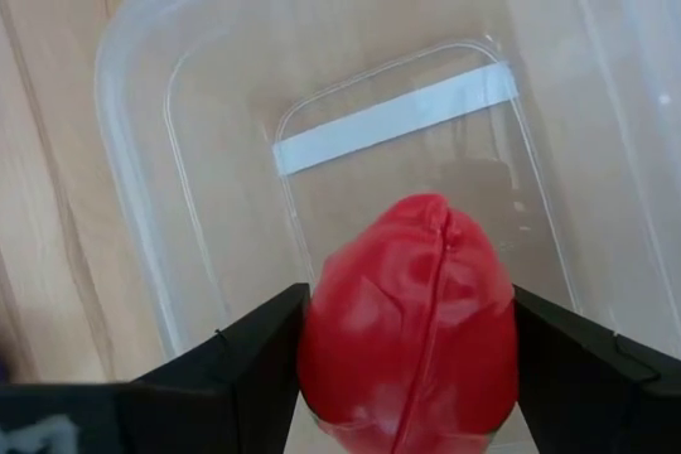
How big is the gap between the gripper tips and the red toy fruit located at (410, 315), in centimetres? Reply in plain English. Answer: Distance is 4.0 cm.
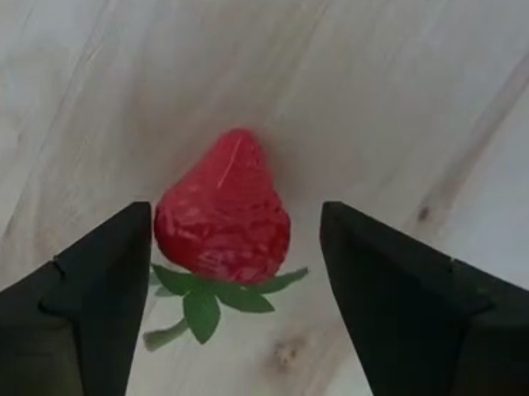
How big is the gap between the gripper tips and the red strawberry located at (222, 216), in centimetres? Reply in plain English. Answer: Distance is 1.4 cm.
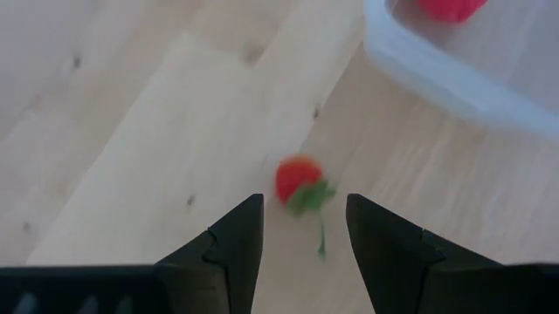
How big is the gap between the gripper tips and the small strawberry located at (299, 181), in centimetres? Reply in plain English. Answer: Distance is 3.2 cm.
